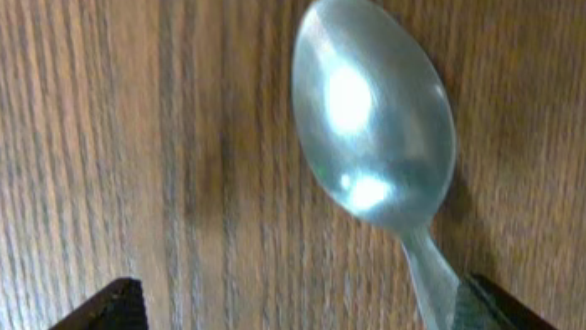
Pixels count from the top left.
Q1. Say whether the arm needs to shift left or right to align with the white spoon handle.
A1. right

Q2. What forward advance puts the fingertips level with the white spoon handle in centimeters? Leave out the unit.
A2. 2.0

